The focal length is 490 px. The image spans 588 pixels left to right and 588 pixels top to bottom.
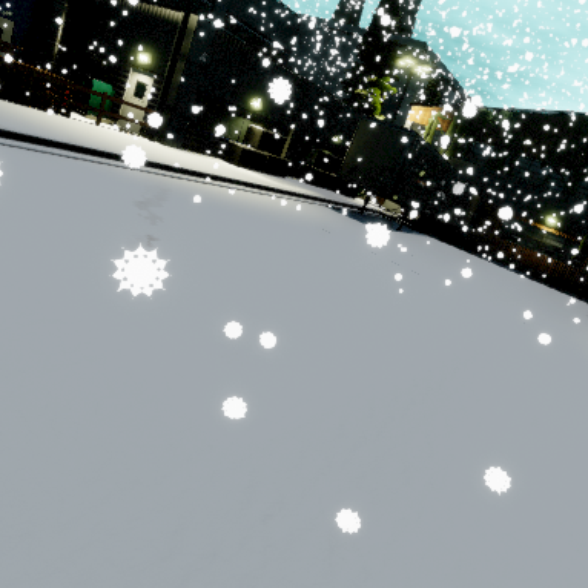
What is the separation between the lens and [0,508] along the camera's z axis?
254 cm

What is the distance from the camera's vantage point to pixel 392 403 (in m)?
5.15

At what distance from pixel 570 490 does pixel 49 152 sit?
1154 cm

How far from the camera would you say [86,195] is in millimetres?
8842

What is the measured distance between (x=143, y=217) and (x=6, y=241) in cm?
332

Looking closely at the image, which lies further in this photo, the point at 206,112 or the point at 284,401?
the point at 206,112

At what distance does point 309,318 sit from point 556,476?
134 inches

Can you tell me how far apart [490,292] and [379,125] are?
9.18 metres

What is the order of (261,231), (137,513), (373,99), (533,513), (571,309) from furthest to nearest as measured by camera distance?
(373,99) → (571,309) → (261,231) → (533,513) → (137,513)

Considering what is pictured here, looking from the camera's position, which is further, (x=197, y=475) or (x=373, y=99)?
(x=373, y=99)

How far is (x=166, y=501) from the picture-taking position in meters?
2.93

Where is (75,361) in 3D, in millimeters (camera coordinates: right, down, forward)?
(-1680, 508, 3931)

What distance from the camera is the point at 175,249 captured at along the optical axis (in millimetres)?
7637

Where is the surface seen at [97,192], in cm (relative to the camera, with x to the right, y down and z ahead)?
(-368, -195, 936)

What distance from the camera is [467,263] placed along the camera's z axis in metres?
20.5

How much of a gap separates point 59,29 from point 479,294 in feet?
67.2

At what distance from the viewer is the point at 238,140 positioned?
23030 millimetres

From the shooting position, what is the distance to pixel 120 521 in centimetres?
270

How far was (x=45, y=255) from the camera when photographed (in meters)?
5.64

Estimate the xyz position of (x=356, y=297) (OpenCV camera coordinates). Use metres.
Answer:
(1.15, 0.03, 8.78)

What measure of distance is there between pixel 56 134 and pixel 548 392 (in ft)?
40.6

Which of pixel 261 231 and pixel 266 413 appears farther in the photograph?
pixel 261 231

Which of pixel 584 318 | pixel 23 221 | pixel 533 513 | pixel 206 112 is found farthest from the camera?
pixel 206 112
